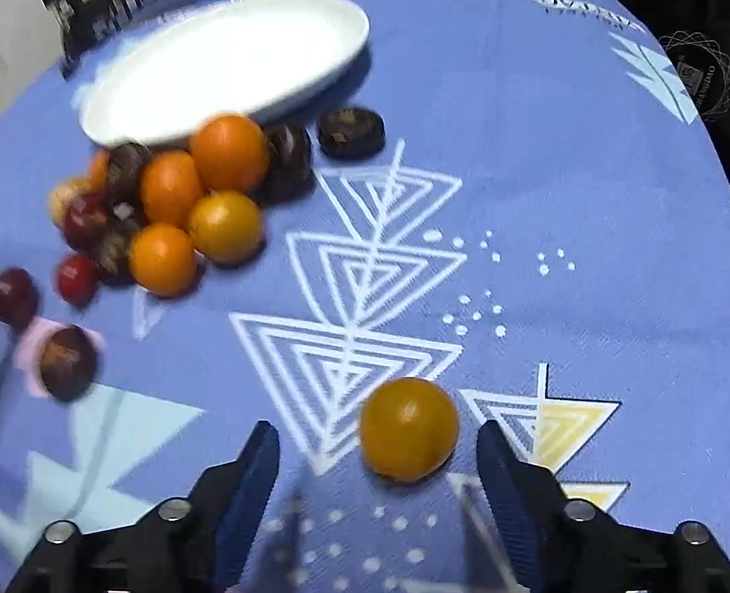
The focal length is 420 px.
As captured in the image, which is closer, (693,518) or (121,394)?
(693,518)

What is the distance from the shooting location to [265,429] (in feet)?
0.358

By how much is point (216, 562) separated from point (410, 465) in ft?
0.258

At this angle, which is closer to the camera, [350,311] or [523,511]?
[523,511]

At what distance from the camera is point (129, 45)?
1.381ft

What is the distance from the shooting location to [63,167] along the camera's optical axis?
0.948 feet

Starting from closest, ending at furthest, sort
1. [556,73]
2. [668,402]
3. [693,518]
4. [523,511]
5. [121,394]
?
[523,511] → [693,518] → [668,402] → [121,394] → [556,73]

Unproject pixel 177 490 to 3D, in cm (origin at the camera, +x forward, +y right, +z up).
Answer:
(14.9, -8.0, -8.0)

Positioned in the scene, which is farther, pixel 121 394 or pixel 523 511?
pixel 121 394

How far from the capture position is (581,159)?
22.6 centimetres

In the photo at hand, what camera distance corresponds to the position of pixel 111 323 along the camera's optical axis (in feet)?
0.650

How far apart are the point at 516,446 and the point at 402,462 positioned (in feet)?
0.170

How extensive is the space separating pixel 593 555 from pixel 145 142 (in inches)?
11.36

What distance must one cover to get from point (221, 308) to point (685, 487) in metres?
0.231

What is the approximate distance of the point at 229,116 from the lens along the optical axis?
19.4 centimetres

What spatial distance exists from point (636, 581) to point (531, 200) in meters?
0.196

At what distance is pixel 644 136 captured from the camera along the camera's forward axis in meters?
0.233

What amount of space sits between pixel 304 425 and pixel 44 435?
0.491 feet

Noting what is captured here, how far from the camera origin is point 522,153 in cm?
23.2

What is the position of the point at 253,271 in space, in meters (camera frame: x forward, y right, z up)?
(0.205, -0.056, 0.013)

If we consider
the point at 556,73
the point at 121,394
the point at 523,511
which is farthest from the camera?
the point at 556,73

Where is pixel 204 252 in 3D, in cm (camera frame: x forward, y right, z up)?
(19.2, -7.8, 2.2)

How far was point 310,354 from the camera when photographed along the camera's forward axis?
7.00 inches
